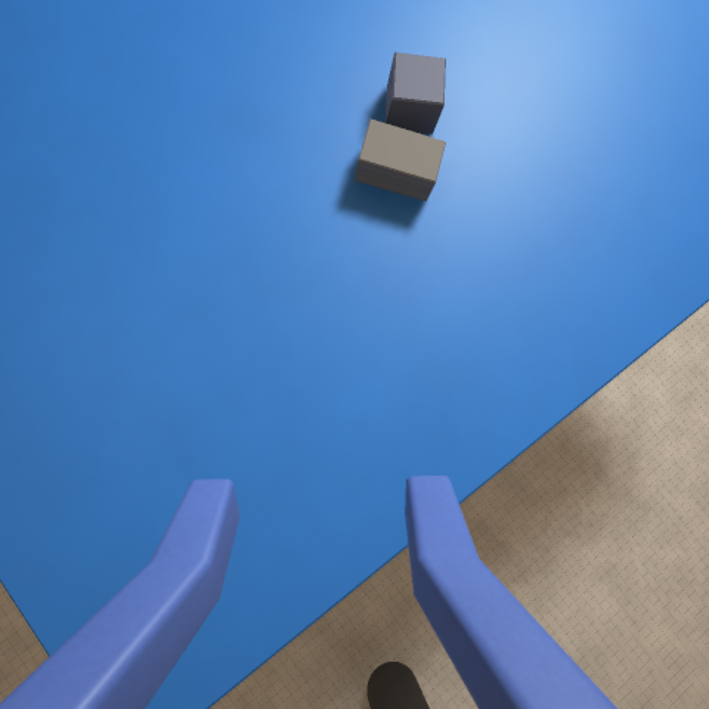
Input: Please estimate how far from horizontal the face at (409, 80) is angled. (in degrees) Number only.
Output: 0
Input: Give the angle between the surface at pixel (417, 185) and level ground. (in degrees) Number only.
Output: 89
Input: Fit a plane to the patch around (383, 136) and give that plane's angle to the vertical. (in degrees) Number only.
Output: 90
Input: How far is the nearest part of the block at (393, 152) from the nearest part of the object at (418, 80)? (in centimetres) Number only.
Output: 1.5
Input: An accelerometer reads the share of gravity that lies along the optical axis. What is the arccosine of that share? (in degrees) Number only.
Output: 11
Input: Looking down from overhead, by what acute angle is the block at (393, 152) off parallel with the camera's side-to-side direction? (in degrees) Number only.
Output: 15
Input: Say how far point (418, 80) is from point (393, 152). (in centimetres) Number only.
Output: 5.5
